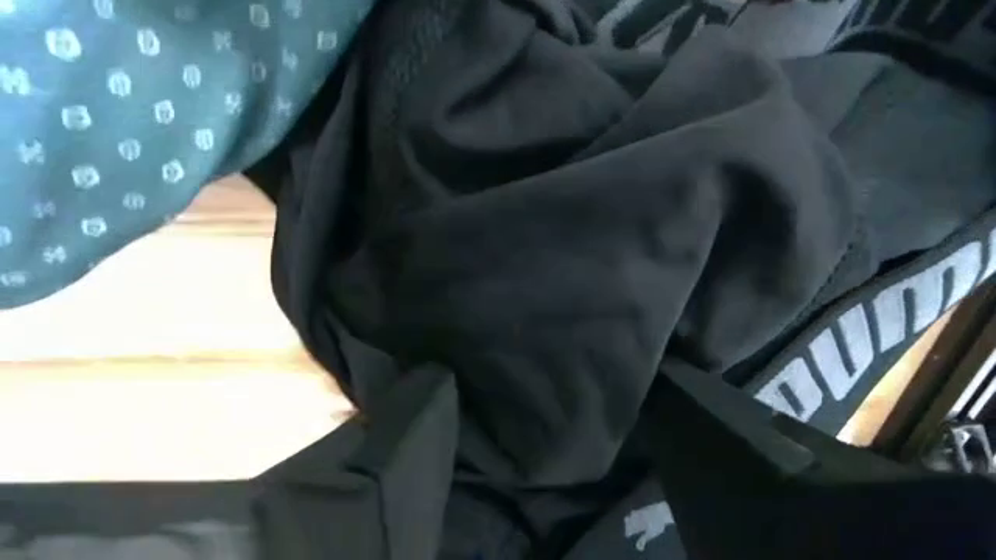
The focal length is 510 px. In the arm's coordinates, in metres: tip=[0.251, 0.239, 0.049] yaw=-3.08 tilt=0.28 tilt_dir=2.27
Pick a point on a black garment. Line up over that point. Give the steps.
Black garment: at (592, 265)
Where the gripper would land: (558, 364)
Offset right in the image: about 0.004 m
Offset up in the image: about 0.027 m
Image right, in the arm's axes = (cos(yaw), sin(yaw)) = (cos(-3.08), sin(-3.08)) = (-0.998, -0.062)
Image up, in the arm's axes = (-sin(yaw), cos(yaw)) = (0.062, -0.998)
Move = offset right * image right + offset up * image up = 0.004 * (-0.998, -0.062) + 0.027 * (0.062, -0.998) = (-0.002, -0.027) m
Target = tip + move = (0.251, 0.239) + (-0.002, -0.027) = (0.249, 0.212) m
Length of the move = sqrt((-0.002)^2 + (-0.027)^2) = 0.027 m
Lined up to begin with (within 0.02 m)? 0.027 >= 0.02, so no
